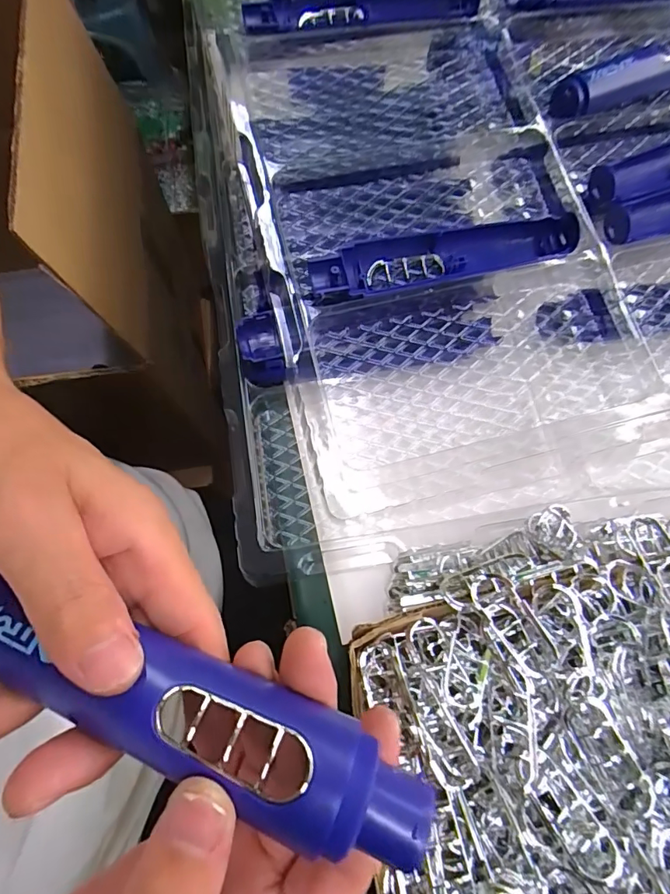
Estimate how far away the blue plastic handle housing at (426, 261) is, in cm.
31.5
